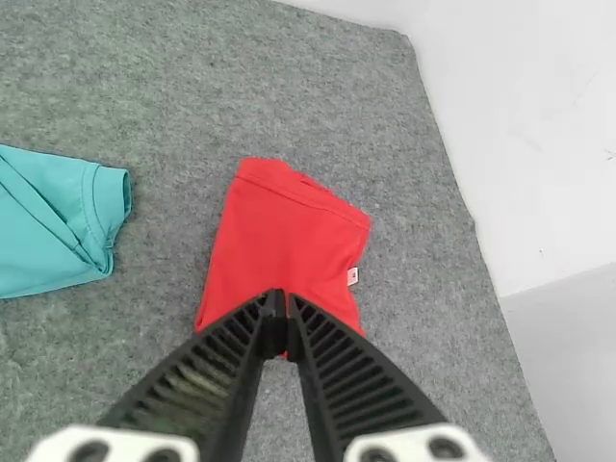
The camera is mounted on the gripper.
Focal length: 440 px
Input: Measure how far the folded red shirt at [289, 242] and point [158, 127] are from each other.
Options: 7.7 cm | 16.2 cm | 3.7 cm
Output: 16.2 cm
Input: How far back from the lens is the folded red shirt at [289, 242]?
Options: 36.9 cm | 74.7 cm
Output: 36.9 cm
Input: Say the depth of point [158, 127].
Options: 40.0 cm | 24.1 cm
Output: 40.0 cm
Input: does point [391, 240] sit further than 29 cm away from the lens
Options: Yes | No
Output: Yes
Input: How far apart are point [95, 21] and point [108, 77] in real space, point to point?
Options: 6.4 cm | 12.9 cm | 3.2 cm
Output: 6.4 cm
